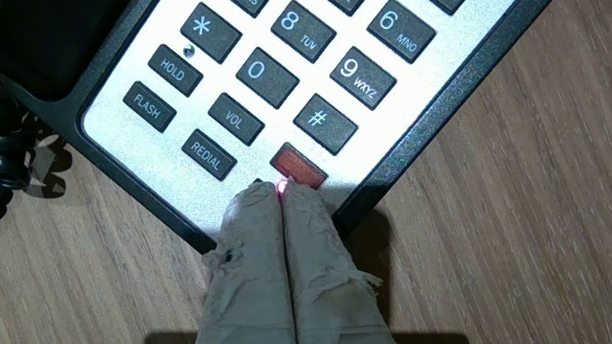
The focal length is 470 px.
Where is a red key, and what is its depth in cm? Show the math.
Location: (292, 165)
Edges: (277, 152), (319, 186)
Span in pixels = sqrt((319 - 277)^2 + (186 - 152)^2) = 54 px
Real span: about 1.5 cm
Distance from the camera = focal length * real span / span in pixels = 470 * 1.5 / 54 = 13.1 cm
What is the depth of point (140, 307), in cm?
17.1
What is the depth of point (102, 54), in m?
0.134
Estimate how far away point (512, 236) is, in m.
0.161
